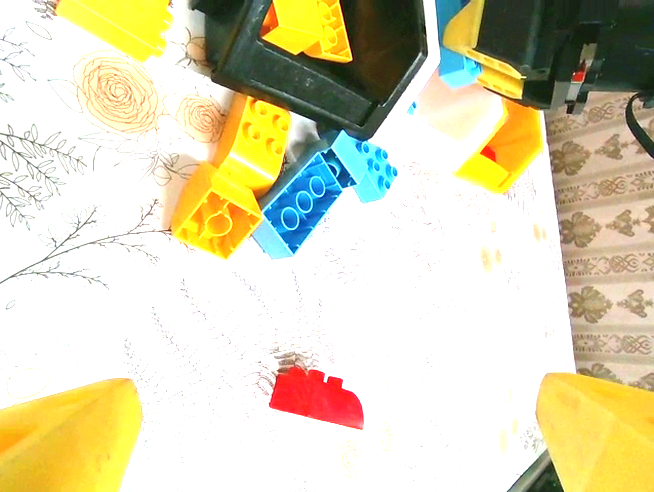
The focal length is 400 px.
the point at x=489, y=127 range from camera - 340 mm
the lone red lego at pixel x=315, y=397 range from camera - 209 mm
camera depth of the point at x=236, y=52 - 187 mm
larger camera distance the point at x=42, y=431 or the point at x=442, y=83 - The point at x=442, y=83
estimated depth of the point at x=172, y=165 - 201 mm
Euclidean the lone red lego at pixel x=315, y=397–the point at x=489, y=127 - 267 mm
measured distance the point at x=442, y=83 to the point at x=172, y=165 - 266 mm
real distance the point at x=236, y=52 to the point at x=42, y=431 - 171 mm
